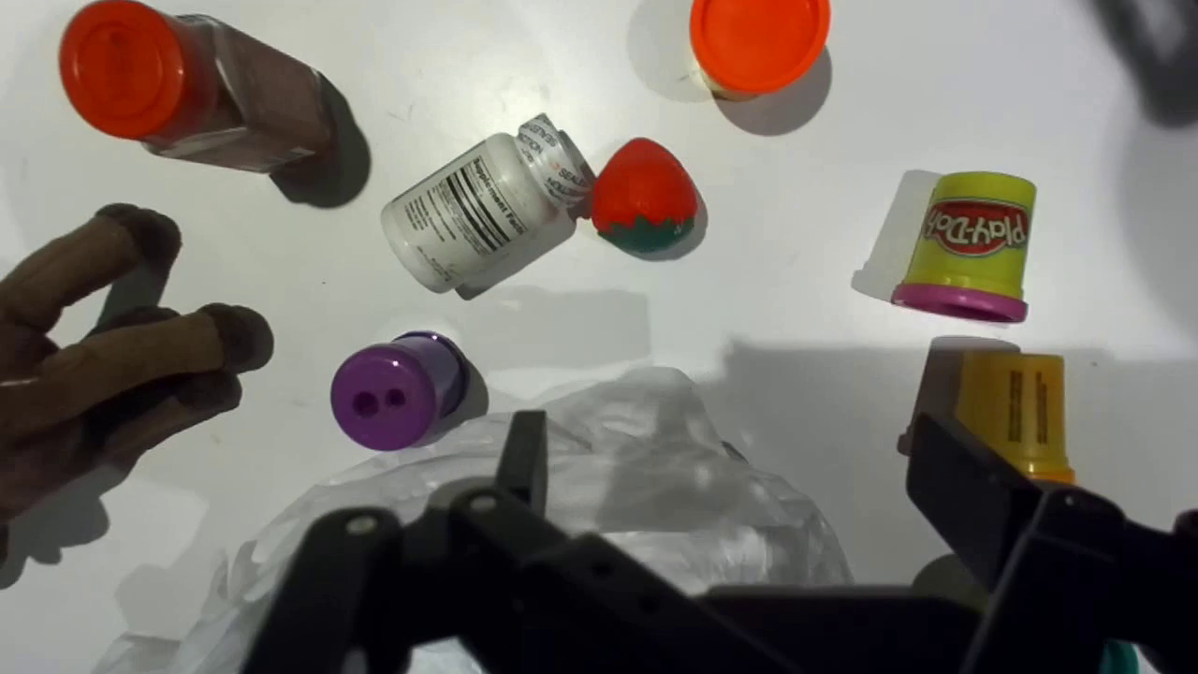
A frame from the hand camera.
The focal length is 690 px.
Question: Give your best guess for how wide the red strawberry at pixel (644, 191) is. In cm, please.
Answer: The red strawberry at pixel (644, 191): about 4.5 centimetres.

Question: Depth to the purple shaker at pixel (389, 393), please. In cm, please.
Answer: Estimated at 28.5 centimetres.

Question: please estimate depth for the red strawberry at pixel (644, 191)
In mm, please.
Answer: Roughly 272 millimetres.

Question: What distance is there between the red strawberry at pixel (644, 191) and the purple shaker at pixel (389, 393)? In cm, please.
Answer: About 13.3 centimetres apart.

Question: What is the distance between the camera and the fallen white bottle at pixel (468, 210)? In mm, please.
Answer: It's 276 millimetres away.

